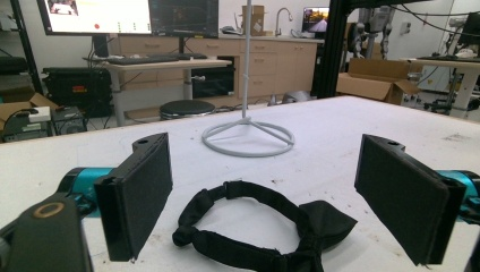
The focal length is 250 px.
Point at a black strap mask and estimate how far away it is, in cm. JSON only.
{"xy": [325, 224], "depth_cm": 17.3}
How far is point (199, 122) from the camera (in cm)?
43.3
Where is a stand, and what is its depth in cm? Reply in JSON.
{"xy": [215, 132], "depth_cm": 36.5}
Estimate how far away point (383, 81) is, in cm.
200.4
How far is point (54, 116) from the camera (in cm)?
144.4
